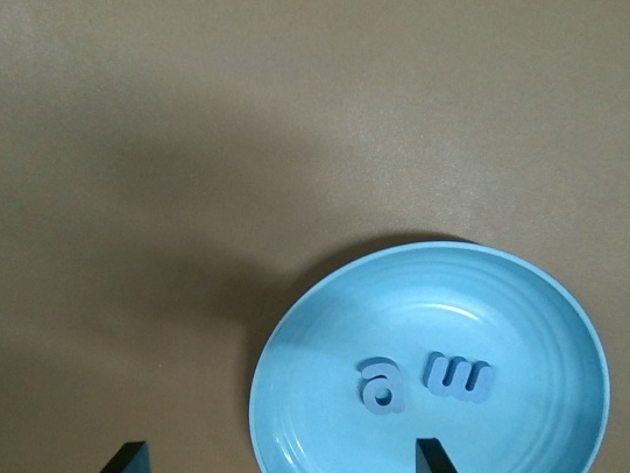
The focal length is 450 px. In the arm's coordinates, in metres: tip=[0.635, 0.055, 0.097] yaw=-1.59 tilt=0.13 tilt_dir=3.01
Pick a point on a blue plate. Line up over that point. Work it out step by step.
Blue plate: pixel (311, 351)
Where the gripper would land: (294, 353)
Gap right in the image ≈ 0.009 m
Gap up in the image ≈ -0.001 m
Image right, in the arm's axes = (cos(yaw), sin(yaw)) = (cos(-1.59), sin(-1.59)) = (-0.019, -1.000)
Image up, in the arm's axes = (-sin(yaw), cos(yaw)) = (1.000, -0.019)
Move = gap right * image right + gap up * image up = 0.009 * (-0.019, -1.000) + (-0.001) * (1.000, -0.019) = (-0.001, -0.009) m
Target = tip + move = (0.635, 0.055) + (-0.001, -0.009) = (0.634, 0.046) m
Length of the move = sqrt((-0.001)^2 + (-0.009)^2) = 0.009 m
Already lined up (within 0.02 m)? 0.009 < 0.02, so yes
